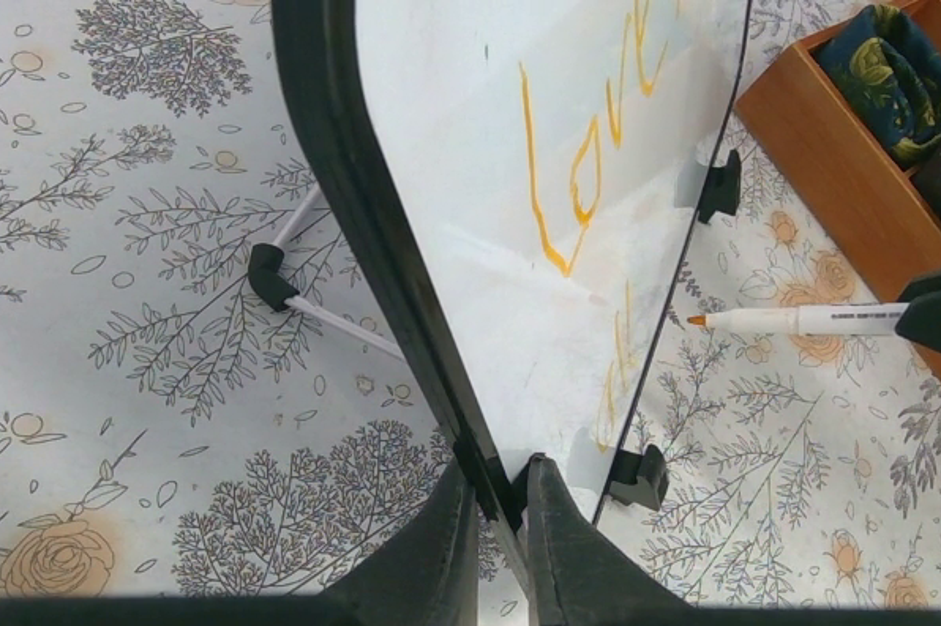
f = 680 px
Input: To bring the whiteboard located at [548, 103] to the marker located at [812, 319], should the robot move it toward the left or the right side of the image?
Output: Right.
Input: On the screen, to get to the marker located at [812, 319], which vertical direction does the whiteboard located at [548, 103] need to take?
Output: Down.
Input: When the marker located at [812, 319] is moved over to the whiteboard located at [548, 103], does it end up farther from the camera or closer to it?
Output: Closer.
